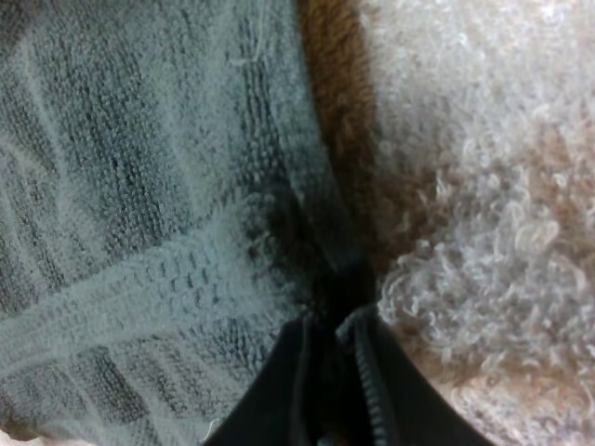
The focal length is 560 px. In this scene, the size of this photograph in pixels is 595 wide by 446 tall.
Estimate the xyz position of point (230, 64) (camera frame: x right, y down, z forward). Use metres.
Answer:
(-0.014, -0.032, 0.109)

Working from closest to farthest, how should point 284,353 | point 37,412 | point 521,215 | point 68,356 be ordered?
point 284,353, point 521,215, point 68,356, point 37,412

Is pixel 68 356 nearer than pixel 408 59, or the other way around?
pixel 408 59

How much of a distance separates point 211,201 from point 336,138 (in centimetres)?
3.5

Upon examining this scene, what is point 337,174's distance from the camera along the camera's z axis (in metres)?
0.110

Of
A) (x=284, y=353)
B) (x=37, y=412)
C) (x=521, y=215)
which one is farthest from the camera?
(x=37, y=412)

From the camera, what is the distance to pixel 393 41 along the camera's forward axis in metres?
0.096

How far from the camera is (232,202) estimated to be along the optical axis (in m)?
0.121

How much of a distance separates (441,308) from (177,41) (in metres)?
0.076

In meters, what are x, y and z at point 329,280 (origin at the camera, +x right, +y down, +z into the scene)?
(0.005, 0.010, 0.112)

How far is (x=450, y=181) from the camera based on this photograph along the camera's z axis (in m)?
0.104

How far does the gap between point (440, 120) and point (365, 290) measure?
0.115ft

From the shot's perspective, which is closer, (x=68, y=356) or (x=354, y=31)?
(x=354, y=31)

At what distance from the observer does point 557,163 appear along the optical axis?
9.7 cm

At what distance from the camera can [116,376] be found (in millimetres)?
188

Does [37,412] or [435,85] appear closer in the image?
[435,85]

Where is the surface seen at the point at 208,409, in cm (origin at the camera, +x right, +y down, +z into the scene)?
(-2.7, 5.1, 16.3)

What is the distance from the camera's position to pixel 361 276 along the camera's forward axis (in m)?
0.111

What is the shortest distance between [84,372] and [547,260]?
0.528 ft

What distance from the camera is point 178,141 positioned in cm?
12.9

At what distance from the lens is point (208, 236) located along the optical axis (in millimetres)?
131

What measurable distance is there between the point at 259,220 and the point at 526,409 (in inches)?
2.44

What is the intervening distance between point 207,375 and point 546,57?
0.364ft
